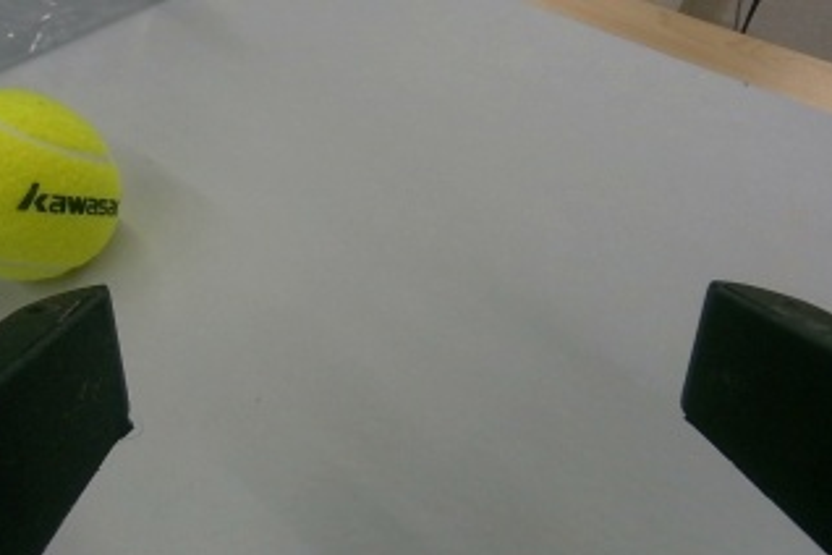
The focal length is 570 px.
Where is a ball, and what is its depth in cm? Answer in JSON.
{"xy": [11, 184], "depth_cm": 18.0}
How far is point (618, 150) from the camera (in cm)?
27.6
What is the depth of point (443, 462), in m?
0.183
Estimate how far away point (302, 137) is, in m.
0.277
